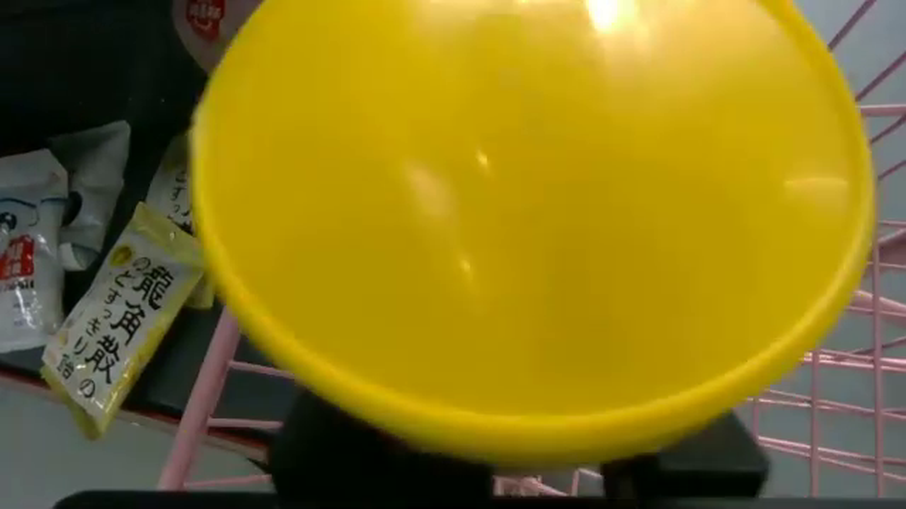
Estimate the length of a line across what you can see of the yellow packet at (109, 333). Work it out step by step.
Physical size ≈ 18.7 cm
Endpoints: (66, 402), (177, 228)
Size in pixels = √((177 − 66)² + (402 − 228)²) = 206 px
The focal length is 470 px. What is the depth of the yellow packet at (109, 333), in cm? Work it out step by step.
Depth = focal length × physical size ÷ size in pixels = 470 × 18.7 ÷ 206 = 42.7 cm
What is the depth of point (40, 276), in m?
0.478
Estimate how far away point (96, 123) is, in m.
0.539
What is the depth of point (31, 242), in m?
0.479
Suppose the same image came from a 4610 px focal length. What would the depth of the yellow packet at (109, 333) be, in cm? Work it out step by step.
Depth = focal length × physical size ÷ size in pixels = 4610 × 18.7 ÷ 206 = 418.5 cm
